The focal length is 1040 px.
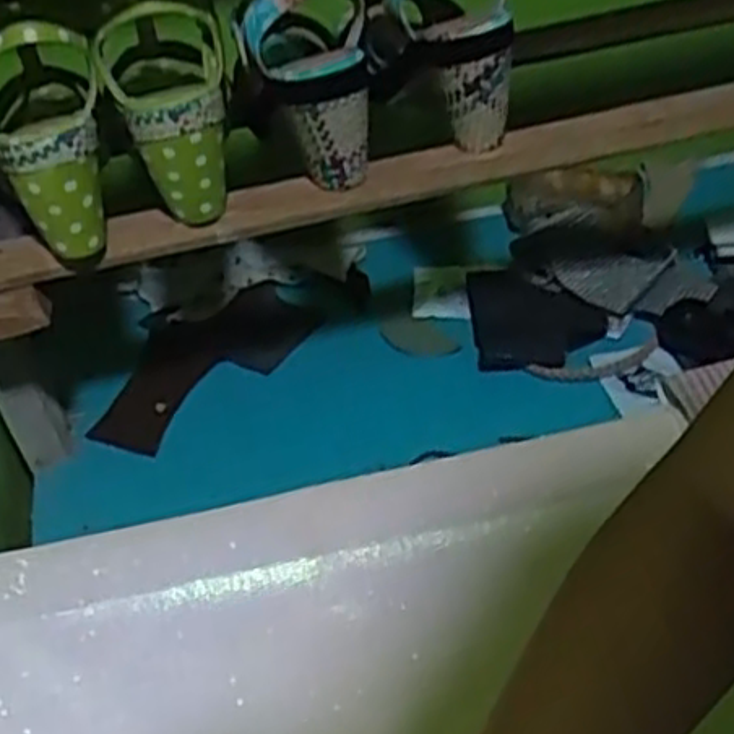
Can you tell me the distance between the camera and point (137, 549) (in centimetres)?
61.6

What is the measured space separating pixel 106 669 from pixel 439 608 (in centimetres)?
18.8

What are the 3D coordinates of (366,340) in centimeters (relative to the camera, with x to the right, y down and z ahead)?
(-0.1, -2.4, 94.1)

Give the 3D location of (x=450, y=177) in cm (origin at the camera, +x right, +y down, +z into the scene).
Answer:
(5.7, -12.9, 71.5)

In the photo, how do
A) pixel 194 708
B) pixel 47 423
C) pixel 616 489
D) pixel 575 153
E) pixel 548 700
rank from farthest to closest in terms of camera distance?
pixel 47 423, pixel 575 153, pixel 616 489, pixel 194 708, pixel 548 700

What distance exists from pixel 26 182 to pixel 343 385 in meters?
0.371

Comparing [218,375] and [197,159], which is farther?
[218,375]

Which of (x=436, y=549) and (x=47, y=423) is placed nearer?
(x=436, y=549)

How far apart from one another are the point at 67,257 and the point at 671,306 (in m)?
0.507

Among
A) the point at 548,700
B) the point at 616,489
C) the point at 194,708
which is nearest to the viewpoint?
the point at 548,700

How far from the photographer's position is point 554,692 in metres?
0.348

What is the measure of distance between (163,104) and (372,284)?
1.336 ft

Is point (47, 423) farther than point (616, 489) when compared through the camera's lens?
Yes

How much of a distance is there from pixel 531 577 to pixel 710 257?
0.481 m

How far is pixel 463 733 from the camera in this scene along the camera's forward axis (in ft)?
1.851

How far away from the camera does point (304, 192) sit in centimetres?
69.2

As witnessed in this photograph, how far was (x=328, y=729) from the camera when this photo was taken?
1.835ft

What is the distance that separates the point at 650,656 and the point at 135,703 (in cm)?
31.6

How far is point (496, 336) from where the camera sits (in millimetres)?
900

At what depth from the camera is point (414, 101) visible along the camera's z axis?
2.434 feet

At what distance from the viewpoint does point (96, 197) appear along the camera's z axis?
2.122 feet

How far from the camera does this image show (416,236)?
1055 millimetres

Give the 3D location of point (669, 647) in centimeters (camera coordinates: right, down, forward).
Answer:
(10.1, 9.4, 34.7)
